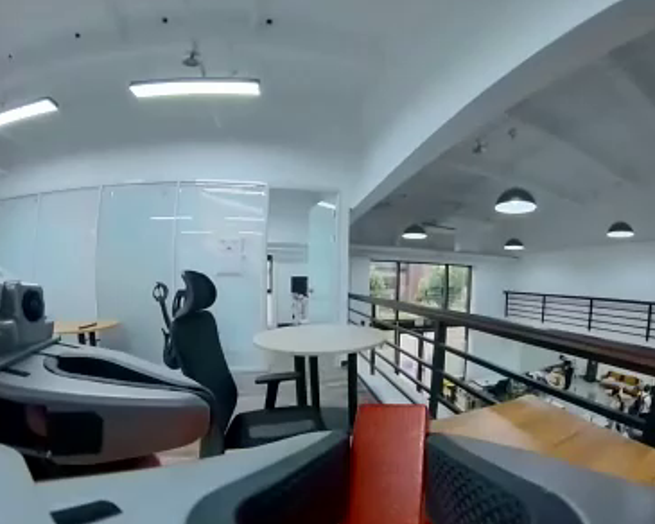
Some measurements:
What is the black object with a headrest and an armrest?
An office chair
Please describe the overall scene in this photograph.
The photograph shows a bright interior with white walls, frosted glass partitions and a dark metal railing overlooking a lower floor. A black office chair stands near a round white table, while grey and black robotic parts and a red block-like object occupy the foreground. Long light fixtures and dome-shaped pendant lamps hang from the ceiling.
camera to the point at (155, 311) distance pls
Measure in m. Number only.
3.25
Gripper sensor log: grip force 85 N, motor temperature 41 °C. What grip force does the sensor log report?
85 N
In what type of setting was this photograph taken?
The photograph was taken on the upper level of an indoor office or workspace.
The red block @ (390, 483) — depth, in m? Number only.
0.08
